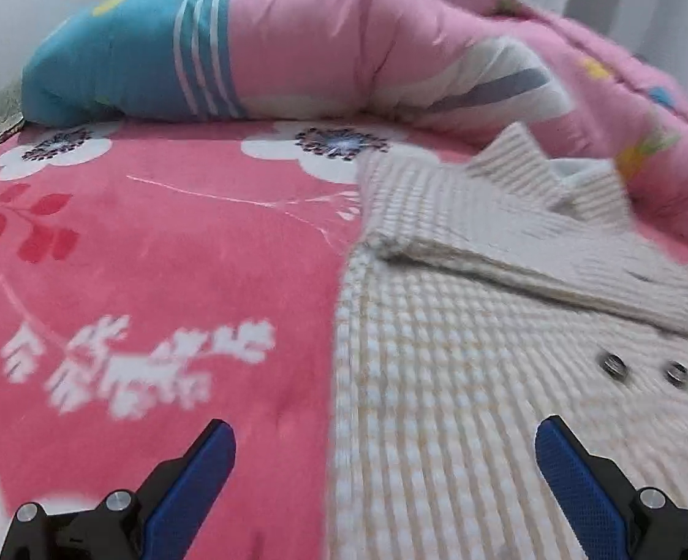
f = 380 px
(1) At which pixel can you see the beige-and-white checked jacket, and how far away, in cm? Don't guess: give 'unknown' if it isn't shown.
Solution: (476, 419), 16.8 centimeters
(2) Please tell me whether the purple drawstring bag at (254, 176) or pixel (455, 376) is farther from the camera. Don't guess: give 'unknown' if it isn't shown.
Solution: unknown
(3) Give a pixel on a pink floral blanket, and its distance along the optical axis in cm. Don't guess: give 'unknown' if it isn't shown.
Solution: (138, 271), 23.3 centimeters
